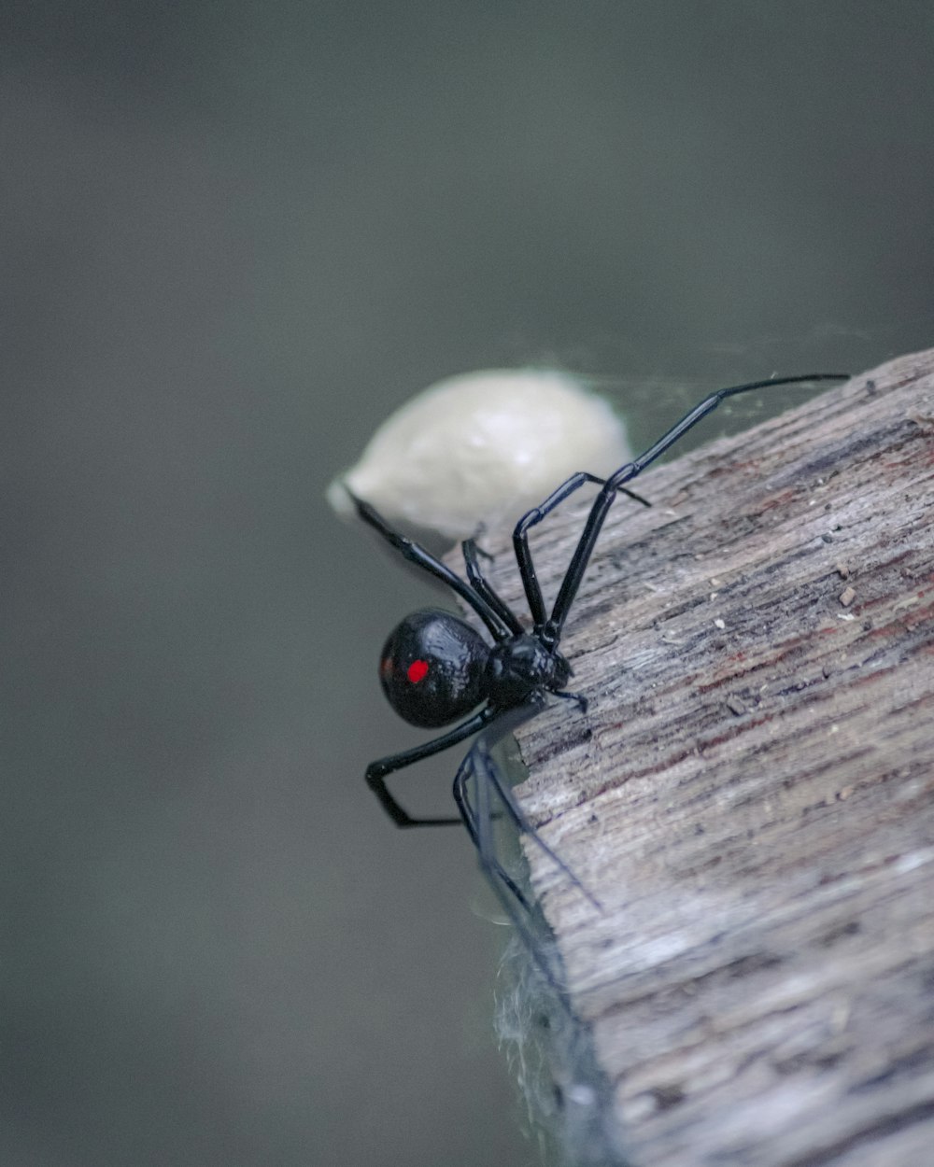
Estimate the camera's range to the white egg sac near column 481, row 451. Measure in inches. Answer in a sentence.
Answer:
The white egg sac near column 481, row 451 is at a depth of 3.0 inches.
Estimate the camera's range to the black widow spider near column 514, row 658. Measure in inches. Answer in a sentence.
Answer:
The black widow spider near column 514, row 658 is at a depth of 2.6 inches.
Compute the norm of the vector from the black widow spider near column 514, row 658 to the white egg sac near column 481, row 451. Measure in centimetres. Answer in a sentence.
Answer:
The estimated distance from the white egg sac near column 481, row 451 to the black widow spider near column 514, row 658 is 1.5 centimetres.
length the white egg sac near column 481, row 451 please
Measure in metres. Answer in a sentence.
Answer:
In the real world, the longest dimension of the white egg sac near column 481, row 451 is about 0.016 metres.
